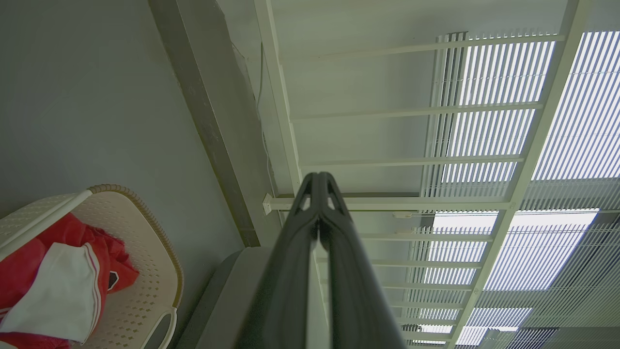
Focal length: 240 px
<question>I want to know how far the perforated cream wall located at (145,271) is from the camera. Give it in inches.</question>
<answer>17.5 inches</answer>
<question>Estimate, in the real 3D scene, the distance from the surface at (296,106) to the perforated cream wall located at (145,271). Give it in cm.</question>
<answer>79.2 centimetres</answer>
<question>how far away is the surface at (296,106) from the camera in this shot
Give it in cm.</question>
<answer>103.0 centimetres</answer>
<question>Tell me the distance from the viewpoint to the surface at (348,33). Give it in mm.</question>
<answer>822 millimetres</answer>
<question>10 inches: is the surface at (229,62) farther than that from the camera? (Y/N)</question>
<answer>Y</answer>
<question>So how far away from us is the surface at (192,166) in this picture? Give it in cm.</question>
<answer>69.2 centimetres</answer>
